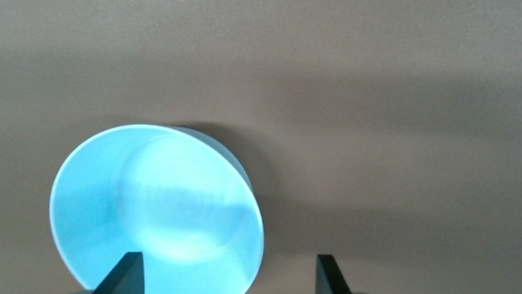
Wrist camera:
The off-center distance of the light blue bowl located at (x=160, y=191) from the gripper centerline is 5.0 cm to the left.
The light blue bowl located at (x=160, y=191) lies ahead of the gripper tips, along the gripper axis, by 6.3 cm.
